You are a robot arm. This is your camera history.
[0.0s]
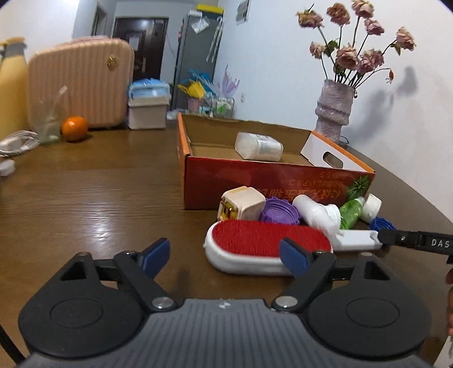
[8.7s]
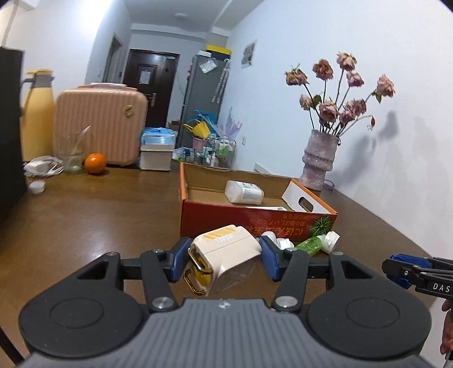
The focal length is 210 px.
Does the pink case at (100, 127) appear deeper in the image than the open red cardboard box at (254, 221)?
yes
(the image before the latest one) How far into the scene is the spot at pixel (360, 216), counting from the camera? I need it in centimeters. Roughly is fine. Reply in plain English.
About 29 cm.
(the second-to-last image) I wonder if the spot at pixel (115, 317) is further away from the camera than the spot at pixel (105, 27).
no
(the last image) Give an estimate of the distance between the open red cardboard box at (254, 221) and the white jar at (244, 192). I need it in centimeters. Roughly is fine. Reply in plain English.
About 15 cm, straight-line.
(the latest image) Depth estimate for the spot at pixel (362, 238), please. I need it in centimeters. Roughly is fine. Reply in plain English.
Estimated at 48 cm.
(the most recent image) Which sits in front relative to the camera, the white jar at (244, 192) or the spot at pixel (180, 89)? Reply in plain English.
The white jar at (244, 192) is nearer the lens.
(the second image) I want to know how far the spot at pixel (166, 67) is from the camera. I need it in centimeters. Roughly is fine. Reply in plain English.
It's about 405 cm away.
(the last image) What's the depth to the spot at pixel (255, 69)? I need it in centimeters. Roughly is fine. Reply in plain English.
Somewhere near 197 cm.
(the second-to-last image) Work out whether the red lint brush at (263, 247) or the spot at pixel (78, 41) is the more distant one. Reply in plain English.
The spot at pixel (78, 41), it's more distant.
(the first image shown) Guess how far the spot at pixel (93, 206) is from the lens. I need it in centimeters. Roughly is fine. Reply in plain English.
It's about 22 cm away.
